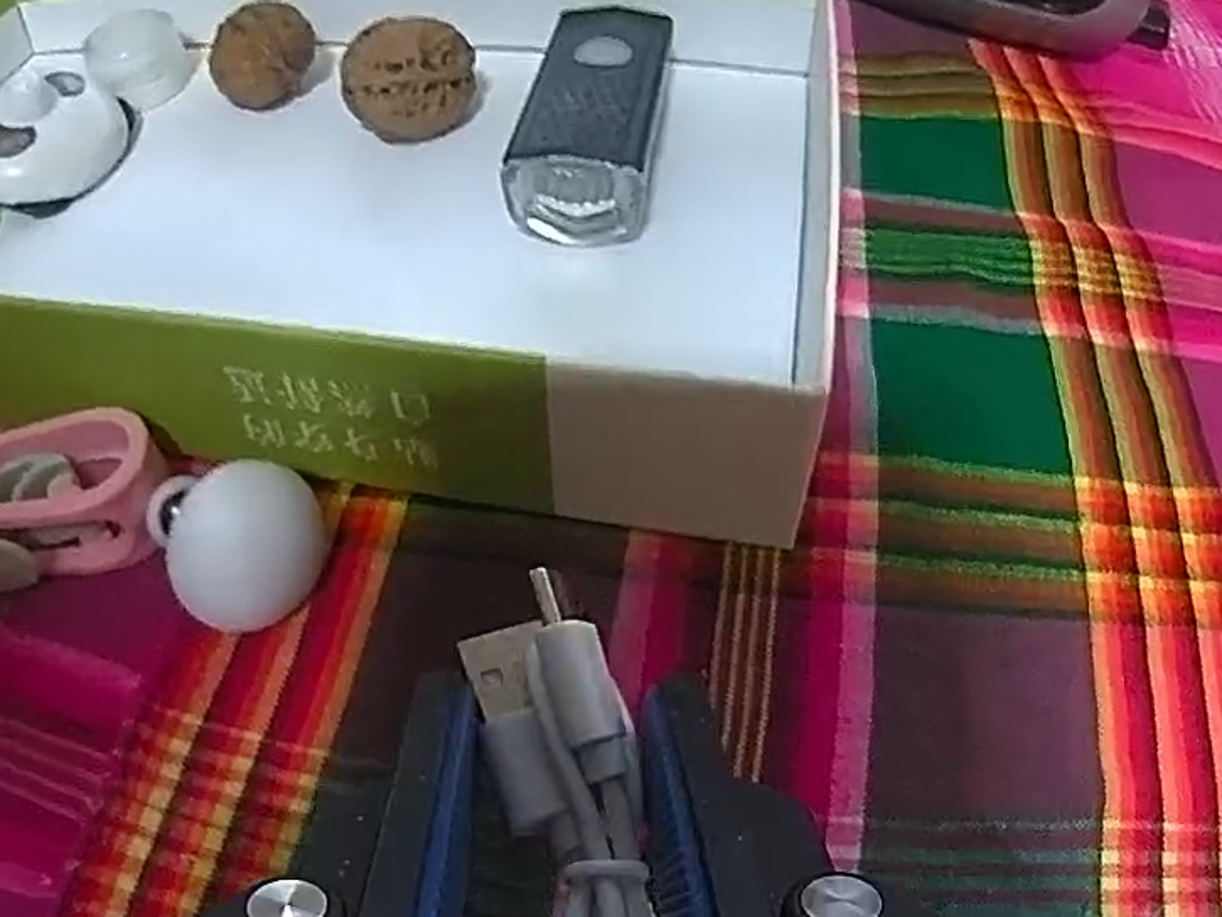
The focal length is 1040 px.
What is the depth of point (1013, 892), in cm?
12.1
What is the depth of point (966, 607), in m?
0.150
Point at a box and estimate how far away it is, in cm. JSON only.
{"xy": [466, 353], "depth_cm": 13.7}
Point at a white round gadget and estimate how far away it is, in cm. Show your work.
Pixel: (240, 535)
Endpoints: (215, 468), (276, 622)
Size in pixels = √((276 - 215)² + (622 - 468)²) = 166 px
Physical size ≈ 2.3 cm
Depth = focal length × physical size / size in pixels = 1040 × 2.3 / 166 = 14.4 cm
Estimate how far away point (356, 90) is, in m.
0.218
